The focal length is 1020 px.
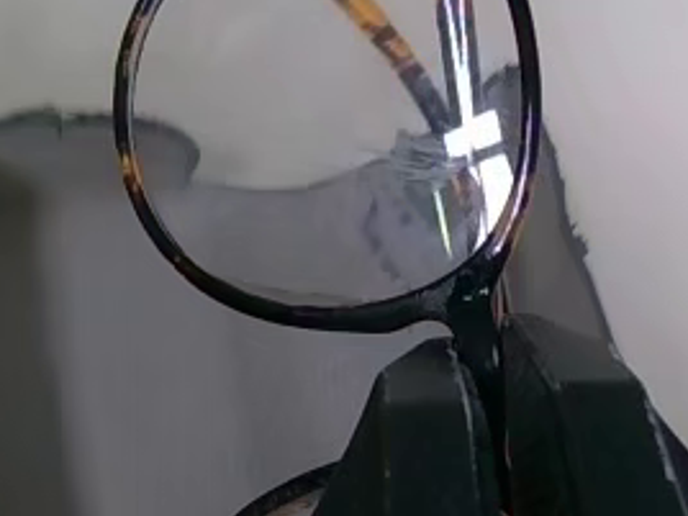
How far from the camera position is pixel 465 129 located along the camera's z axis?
0.381ft

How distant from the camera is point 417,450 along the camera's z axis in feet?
0.237

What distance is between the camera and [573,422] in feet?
0.239

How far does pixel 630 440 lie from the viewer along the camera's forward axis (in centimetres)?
7.1

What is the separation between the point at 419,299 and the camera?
0.105m

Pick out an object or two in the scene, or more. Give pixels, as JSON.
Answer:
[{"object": "thin wire-frame glasses", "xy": [327, 109]}]

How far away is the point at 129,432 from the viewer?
171 millimetres

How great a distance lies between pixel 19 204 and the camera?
0.182 meters
